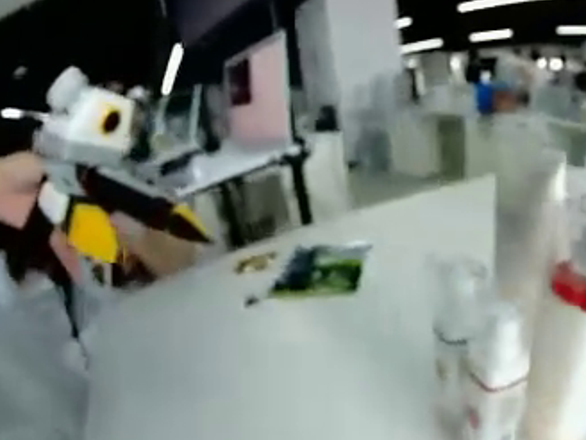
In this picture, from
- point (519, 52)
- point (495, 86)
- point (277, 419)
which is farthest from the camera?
point (519, 52)

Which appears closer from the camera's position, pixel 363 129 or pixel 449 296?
pixel 449 296

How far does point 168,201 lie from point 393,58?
4865 mm

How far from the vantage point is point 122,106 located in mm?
307

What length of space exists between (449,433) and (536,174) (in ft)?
0.60

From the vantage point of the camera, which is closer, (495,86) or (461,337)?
(461,337)

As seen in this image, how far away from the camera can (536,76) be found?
3.75 m

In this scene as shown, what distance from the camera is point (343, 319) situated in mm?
390

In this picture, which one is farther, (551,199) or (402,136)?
(402,136)

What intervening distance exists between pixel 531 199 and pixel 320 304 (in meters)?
0.29

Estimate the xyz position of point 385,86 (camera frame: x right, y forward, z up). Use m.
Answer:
(0.946, 3.987, 1.516)

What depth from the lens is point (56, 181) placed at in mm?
255

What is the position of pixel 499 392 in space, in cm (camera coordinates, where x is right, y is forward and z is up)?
(10.2, 15.5, -8.5)

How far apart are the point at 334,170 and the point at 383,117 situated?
7.156 feet

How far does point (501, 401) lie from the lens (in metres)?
0.16

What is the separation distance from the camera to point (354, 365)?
12.38 inches

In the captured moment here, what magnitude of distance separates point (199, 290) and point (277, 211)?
69.91 inches

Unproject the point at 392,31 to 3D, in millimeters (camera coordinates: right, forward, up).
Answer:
(1145, 4486, 2550)

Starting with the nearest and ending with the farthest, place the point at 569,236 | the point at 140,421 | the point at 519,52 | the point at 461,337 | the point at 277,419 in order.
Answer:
1. the point at 569,236
2. the point at 461,337
3. the point at 277,419
4. the point at 140,421
5. the point at 519,52

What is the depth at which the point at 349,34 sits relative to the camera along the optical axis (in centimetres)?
435.0

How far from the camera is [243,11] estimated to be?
66.4 cm

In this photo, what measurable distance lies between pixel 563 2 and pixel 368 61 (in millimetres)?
2801

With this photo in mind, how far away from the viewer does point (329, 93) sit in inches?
179.76
